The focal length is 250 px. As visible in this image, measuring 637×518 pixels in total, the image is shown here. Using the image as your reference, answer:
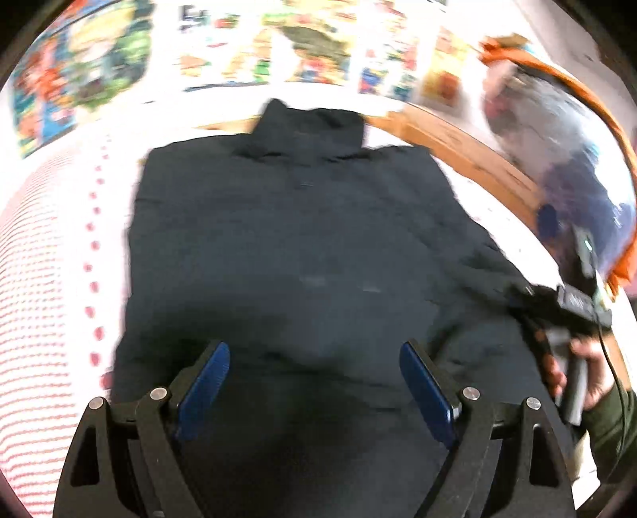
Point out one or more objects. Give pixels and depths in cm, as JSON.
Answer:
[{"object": "large dark navy padded jacket", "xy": [295, 239], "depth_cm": 26.3}]

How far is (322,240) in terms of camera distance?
0.268 m

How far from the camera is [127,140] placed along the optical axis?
26.8 centimetres

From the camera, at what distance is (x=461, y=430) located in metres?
0.055

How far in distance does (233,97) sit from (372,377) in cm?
70.5

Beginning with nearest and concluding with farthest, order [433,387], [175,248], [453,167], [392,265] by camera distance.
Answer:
[433,387]
[175,248]
[392,265]
[453,167]

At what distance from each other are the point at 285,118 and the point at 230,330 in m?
0.348

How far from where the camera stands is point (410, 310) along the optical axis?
0.225 metres

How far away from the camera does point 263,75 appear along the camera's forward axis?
49.0 centimetres

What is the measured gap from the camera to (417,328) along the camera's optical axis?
216 mm

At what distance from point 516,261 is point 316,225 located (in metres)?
0.346

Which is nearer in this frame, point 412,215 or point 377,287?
point 377,287

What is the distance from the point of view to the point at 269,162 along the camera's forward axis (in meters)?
0.356

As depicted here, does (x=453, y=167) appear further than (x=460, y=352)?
Yes

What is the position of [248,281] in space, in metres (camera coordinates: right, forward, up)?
(-0.062, 0.222, -0.005)

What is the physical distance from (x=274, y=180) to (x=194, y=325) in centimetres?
23.1

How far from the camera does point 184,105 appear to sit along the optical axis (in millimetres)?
461

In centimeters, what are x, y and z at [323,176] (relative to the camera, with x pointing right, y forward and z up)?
(1.3, 37.1, 16.0)
